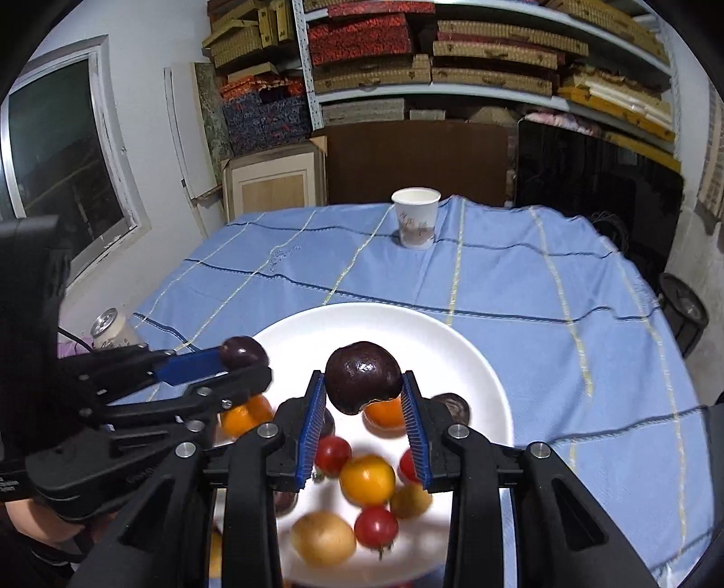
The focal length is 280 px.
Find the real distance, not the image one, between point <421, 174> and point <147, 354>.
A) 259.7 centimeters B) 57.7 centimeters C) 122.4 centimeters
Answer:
C) 122.4 centimeters
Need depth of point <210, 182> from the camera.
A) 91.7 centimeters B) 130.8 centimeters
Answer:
B) 130.8 centimeters
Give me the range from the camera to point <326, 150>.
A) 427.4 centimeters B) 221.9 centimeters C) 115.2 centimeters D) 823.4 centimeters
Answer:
C) 115.2 centimeters
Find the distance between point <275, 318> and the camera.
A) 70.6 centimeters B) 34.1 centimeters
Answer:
B) 34.1 centimeters
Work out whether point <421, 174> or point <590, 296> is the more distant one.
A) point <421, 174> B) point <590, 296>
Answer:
A) point <421, 174>
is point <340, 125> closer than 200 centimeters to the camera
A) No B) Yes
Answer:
B) Yes
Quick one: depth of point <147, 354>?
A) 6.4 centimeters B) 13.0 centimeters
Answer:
B) 13.0 centimeters
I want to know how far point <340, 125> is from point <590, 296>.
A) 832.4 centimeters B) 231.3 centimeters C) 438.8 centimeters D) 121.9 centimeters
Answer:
D) 121.9 centimeters
